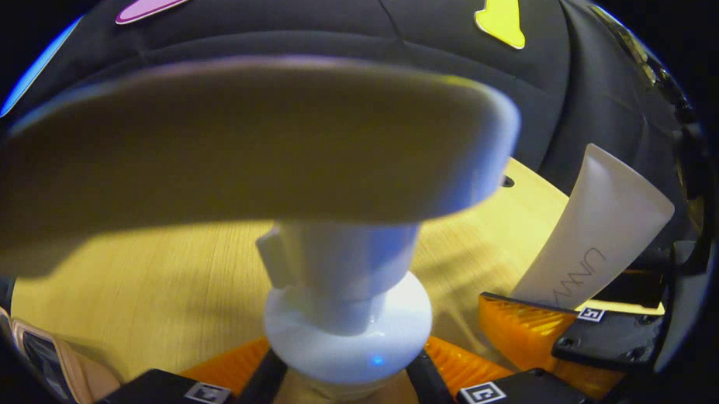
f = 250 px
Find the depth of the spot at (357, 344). 72 millimeters
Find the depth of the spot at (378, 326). 77 millimeters
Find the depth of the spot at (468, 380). 64 millimeters
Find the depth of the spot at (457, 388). 60 millimeters
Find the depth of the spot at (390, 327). 78 millimeters
